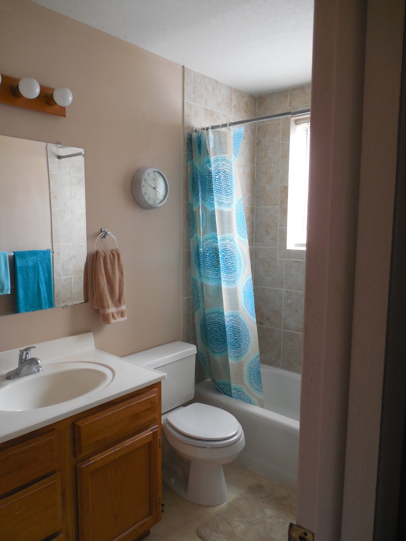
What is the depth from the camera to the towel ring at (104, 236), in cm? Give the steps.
Edge pixels: (95, 244), (118, 244)
Actual size across the line of sight ~ 12.1 cm
Size in pixels = 118 - 95 = 23 px
Focal length ~ 390 px
Depth = focal length * actual size / size in pixels = 390 * 12.1 / 23 = 205.2 cm
